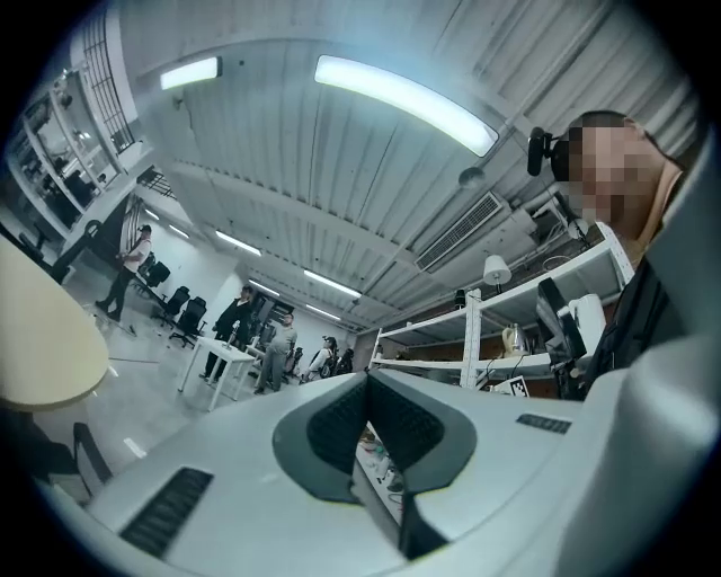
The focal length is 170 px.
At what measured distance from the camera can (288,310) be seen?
201.47 inches

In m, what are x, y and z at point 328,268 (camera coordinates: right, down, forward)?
(-0.729, -0.370, 3.558)

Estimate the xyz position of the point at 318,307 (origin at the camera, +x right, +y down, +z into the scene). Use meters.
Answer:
(-1.369, 0.649, 5.116)

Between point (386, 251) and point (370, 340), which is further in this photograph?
point (370, 340)

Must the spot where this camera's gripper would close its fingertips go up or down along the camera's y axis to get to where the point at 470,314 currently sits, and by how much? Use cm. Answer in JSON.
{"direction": "down", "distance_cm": 16.0}

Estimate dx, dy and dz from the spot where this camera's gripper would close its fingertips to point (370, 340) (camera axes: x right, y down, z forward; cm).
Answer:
(22.0, 162.8, 493.5)

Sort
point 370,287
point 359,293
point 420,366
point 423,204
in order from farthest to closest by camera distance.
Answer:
point 370,287 → point 359,293 → point 423,204 → point 420,366

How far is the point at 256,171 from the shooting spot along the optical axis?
71.83 inches

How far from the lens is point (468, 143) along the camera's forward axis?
742 mm

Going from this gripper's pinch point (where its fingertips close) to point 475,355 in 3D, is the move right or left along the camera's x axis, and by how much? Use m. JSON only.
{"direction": "right", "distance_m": 0.722}

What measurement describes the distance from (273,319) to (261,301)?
696 mm

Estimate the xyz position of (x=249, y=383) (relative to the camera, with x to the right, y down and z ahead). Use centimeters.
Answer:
(-234.1, 202.6, 284.8)

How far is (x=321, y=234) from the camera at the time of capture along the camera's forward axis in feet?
8.685

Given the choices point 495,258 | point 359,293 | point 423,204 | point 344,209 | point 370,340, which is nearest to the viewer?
point 495,258

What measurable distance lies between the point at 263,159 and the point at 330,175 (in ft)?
3.114

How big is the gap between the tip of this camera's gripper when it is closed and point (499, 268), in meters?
1.341

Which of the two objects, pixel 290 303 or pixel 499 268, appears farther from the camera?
pixel 290 303

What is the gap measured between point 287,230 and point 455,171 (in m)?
2.668

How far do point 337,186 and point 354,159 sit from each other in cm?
41.2

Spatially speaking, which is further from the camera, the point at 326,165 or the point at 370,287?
the point at 370,287

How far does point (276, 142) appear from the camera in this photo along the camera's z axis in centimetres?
142.0

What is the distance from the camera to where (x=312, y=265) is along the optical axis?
3660mm

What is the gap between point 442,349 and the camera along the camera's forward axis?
7.236 ft

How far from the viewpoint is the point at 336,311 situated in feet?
17.154

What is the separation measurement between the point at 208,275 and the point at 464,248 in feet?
19.228

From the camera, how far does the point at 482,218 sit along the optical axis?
1.240m

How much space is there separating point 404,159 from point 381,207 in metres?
0.635
